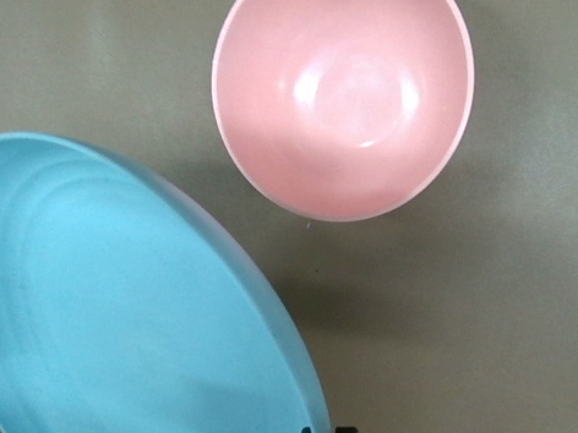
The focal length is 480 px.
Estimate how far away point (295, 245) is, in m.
0.316
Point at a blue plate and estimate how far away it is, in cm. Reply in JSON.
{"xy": [140, 365], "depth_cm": 18.9}
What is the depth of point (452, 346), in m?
0.310
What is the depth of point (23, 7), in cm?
31.7
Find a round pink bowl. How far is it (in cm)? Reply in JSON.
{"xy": [343, 80], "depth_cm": 27.6}
